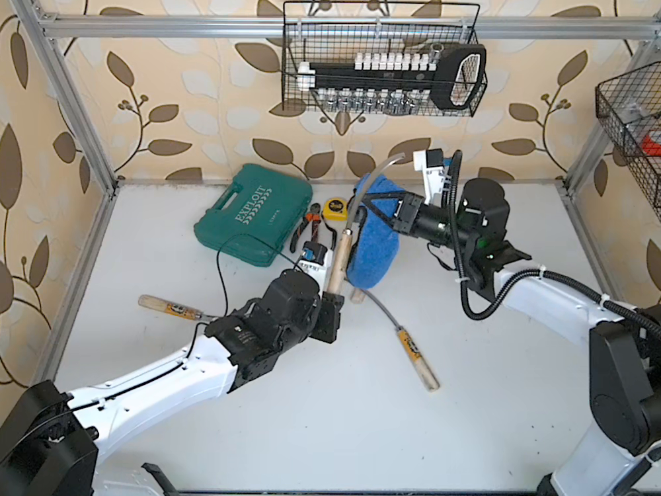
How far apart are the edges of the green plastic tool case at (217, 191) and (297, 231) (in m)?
0.224
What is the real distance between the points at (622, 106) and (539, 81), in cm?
19.7
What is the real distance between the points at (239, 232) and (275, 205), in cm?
10.7
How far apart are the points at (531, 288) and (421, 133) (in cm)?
61.7
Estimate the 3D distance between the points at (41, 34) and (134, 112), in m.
0.236
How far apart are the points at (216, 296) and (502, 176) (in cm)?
86.8
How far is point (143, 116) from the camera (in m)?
1.123
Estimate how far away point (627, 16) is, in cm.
93.3
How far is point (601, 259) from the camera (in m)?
1.140
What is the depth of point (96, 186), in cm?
124.1
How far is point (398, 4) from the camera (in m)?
0.918
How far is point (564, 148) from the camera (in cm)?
118.4
